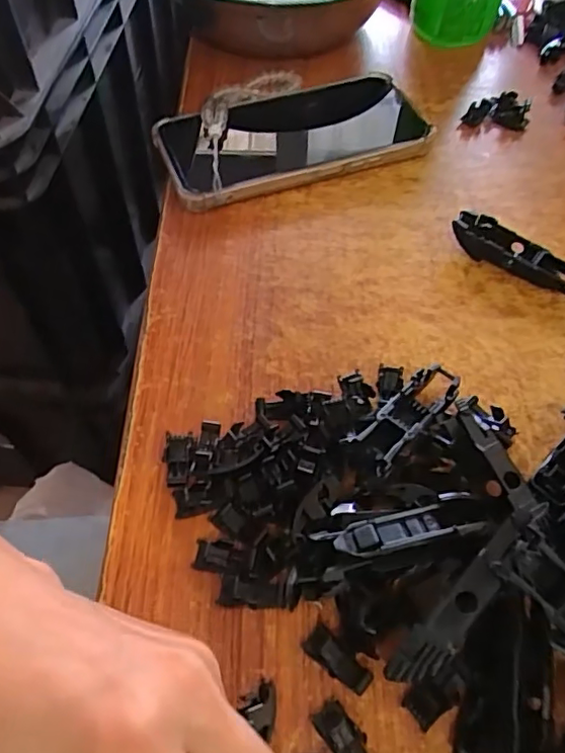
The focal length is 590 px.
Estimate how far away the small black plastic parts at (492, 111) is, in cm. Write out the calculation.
Opposite edges: (461, 117), (529, 122)
Physical size ~ 4.6 cm
Size in pixels = sqrt((529 - 461)**2 + (122 - 117)**2) = 68 px
Distance from the camera = focal length * physical size / size in pixels = 590 * 4.6 / 68 = 39.9 cm
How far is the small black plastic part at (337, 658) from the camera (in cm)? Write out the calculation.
Opposite edges: (309, 633), (366, 689)
Physical size ~ 2.9 cm
Size in pixels = sqrt((366 - 309)**2 + (689 - 633)**2) = 80 px
Distance from the camera = focal length * physical size / size in pixels = 590 * 2.9 / 80 = 21.4 cm
